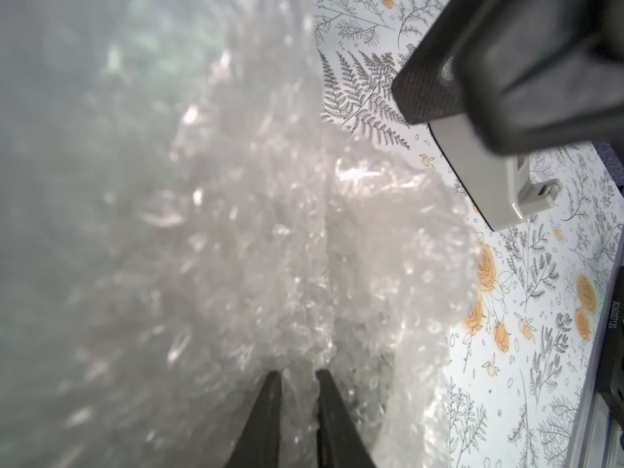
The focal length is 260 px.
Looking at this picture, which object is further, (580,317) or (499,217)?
(580,317)

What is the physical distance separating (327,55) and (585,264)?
0.368m

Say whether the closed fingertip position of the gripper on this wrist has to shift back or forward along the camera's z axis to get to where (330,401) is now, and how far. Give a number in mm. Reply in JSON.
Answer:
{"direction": "back", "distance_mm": 18}

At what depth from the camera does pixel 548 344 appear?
254mm

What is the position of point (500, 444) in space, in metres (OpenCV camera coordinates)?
(0.132, 0.139, 0.195)

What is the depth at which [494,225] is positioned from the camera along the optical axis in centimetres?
24.8

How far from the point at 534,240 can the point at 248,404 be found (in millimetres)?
328

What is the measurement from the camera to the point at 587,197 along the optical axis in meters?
0.382

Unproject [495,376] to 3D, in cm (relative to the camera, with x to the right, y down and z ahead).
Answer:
(13.8, 10.1, 20.9)

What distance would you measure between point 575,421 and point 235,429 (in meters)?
0.326

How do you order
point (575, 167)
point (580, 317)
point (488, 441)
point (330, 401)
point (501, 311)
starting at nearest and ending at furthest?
point (330, 401) → point (488, 441) → point (501, 311) → point (580, 317) → point (575, 167)

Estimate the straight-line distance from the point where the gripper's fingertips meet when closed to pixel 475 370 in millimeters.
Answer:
168

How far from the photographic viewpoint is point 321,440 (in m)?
0.082

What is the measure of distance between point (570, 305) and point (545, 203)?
0.136 metres

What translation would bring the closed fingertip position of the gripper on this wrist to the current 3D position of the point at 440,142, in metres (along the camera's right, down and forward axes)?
(0.119, -0.126, 0.146)

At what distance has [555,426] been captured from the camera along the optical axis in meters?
0.231

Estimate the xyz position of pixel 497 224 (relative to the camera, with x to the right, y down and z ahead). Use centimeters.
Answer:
(16.4, -0.8, 24.6)

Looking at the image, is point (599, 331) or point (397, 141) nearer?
point (397, 141)

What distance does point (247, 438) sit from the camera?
65 millimetres

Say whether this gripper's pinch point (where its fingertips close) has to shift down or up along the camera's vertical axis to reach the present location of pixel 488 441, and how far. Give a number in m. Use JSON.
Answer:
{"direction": "down", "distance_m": 0.084}

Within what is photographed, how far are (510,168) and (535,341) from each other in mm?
144

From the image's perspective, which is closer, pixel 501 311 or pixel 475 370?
pixel 475 370

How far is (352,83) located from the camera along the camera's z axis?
0.208 metres

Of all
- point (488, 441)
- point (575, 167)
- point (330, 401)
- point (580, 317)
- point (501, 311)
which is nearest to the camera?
point (330, 401)

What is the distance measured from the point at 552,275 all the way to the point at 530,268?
40 mm

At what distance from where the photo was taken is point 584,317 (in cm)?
29.8

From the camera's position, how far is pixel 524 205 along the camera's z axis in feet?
0.764
